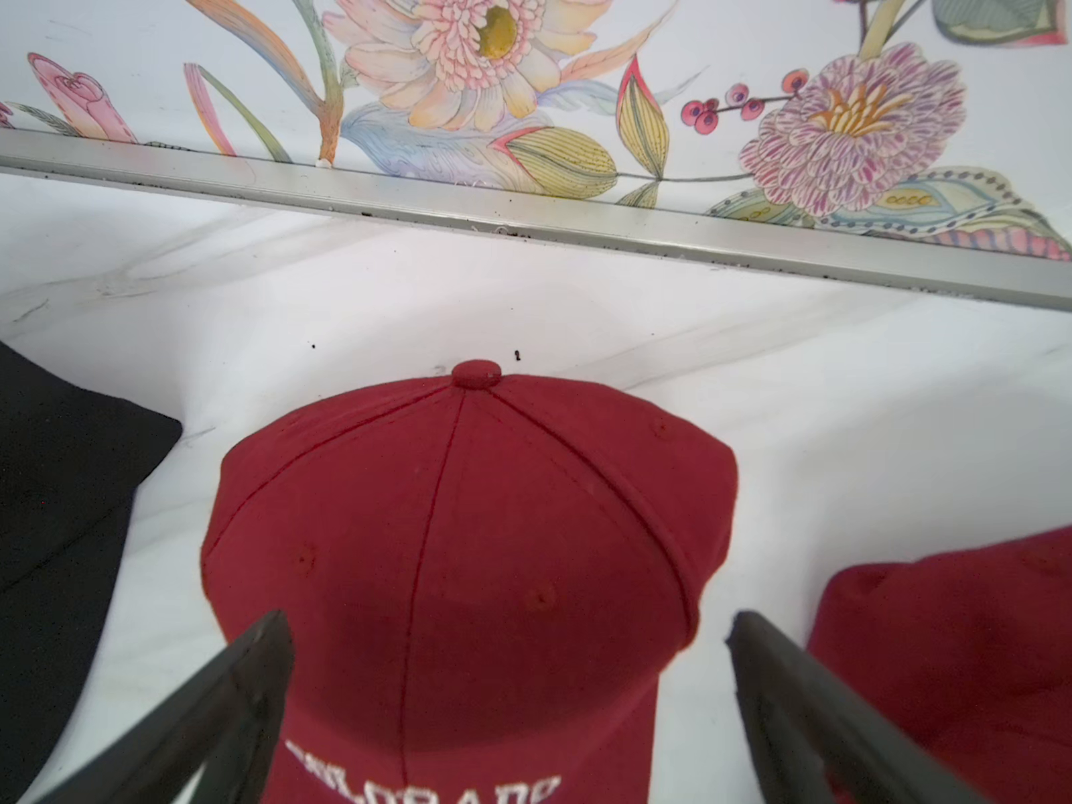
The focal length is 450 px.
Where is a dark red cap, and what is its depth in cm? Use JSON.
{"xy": [1003, 646], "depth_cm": 13.1}
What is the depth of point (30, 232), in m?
0.264
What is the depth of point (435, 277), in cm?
24.1
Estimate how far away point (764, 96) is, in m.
0.207
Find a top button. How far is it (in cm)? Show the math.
Position in the image: (477, 375)
Opposite edges: (451, 374), (501, 374)
Span in the image = 501 - 451 = 50 px
True span ≈ 1.5 cm
Distance from the camera = focal length × true span / span in the image = 450 × 1.5 / 50 = 13.5 cm
